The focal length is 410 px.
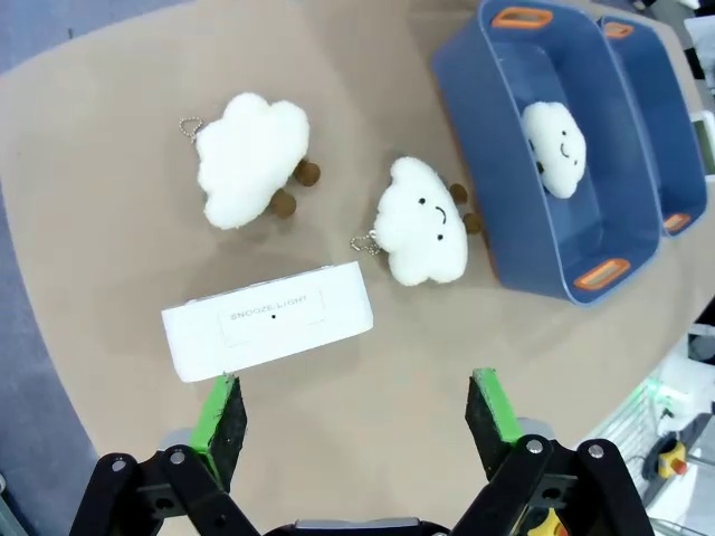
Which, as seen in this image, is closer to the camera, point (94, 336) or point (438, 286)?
point (94, 336)

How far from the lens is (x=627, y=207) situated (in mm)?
392

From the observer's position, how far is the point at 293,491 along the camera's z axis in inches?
12.64

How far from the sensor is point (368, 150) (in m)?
0.335

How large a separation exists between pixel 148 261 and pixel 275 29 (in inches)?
8.71

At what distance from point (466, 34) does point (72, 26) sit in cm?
120.1

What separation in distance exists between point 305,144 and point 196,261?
120mm

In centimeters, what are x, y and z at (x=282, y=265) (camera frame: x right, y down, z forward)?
(-5.9, -0.7, 31.3)

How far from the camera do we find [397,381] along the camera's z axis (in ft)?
1.155

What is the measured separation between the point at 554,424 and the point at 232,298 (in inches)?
16.15

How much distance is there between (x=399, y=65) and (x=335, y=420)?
0.327m

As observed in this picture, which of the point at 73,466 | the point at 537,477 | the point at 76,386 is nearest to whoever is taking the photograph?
the point at 537,477

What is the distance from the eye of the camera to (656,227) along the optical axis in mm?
360

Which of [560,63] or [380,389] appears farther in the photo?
[560,63]

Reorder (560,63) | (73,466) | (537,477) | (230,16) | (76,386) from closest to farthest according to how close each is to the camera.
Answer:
(537,477), (76,386), (230,16), (560,63), (73,466)

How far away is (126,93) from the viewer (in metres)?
0.263

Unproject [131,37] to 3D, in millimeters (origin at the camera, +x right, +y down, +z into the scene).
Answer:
(-188, -197, 259)

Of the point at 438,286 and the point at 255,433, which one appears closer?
the point at 255,433

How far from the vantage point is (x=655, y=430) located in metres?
0.758

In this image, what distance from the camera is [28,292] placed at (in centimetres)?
24.2

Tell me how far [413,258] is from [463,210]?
9.2cm

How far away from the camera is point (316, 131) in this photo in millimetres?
319

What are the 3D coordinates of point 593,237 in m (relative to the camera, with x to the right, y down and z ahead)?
(0.286, -0.045, 0.431)
